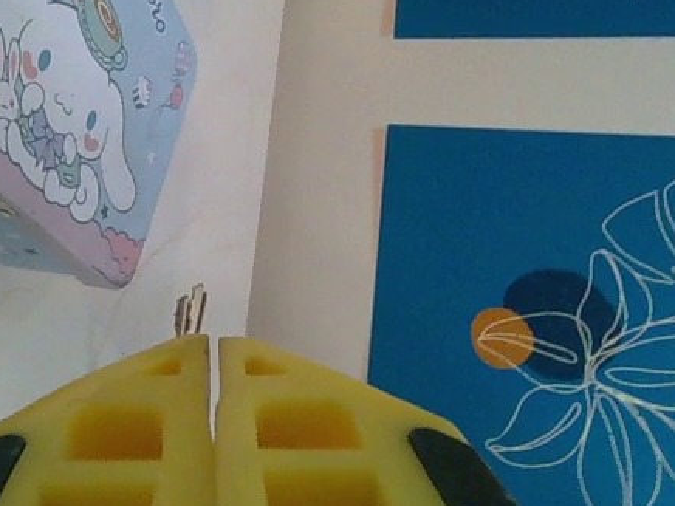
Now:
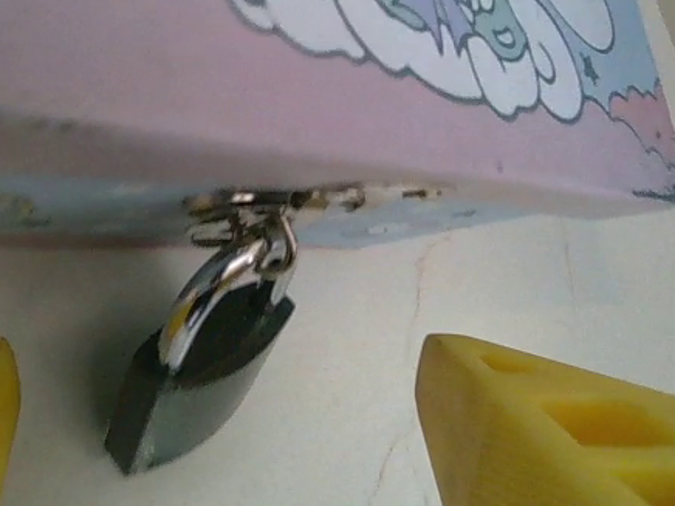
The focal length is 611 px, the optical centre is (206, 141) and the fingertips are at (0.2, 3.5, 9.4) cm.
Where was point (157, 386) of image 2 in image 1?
out of view
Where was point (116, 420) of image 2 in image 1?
out of view
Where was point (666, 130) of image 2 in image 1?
[132, 260]
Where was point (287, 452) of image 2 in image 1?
out of view
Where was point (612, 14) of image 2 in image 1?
[136, 201]
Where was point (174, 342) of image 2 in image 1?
out of view
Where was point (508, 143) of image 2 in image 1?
[43, 209]
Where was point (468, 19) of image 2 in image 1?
[55, 163]
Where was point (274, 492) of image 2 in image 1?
out of view
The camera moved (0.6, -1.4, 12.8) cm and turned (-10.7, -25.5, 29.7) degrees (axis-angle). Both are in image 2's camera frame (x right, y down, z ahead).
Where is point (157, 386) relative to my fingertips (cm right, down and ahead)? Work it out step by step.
Match in image 1: out of view, so can't triangulate
Depth by eye ≈ 8.9 cm
Right of the camera = (x - centre x) * depth / focal length = (157 - 206) * 8.9 / 611 = -0.7 cm
Down from the camera = (y - centre y) * depth / focal length = (386 - 141) * 8.9 / 611 = 3.6 cm
From the fingertips = (right, down, depth) - fingertips = (-0.7, 3.6, 8.9) - (0.2, 3.5, 9.4) = (-0.9, 0.1, -0.5) cm
Between the fingers? yes
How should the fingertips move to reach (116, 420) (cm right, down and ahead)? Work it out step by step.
Match in image 1: out of view, so can't triangulate
Depth by eye ≈ 10.0 cm
Right of the camera = (x - centre x) * depth / focal length = (116 - 206) * 10.0 / 611 = -1.5 cm
Down from the camera = (y - centre y) * depth / focal length = (420 - 141) * 10.0 / 611 = 4.6 cm
From the fingertips = (right, down, depth) - fingertips = (-1.5, 4.6, 10.0) - (0.2, 3.5, 9.4) = (-1.7, 1.1, 0.6) cm
Between the fingers? maybe
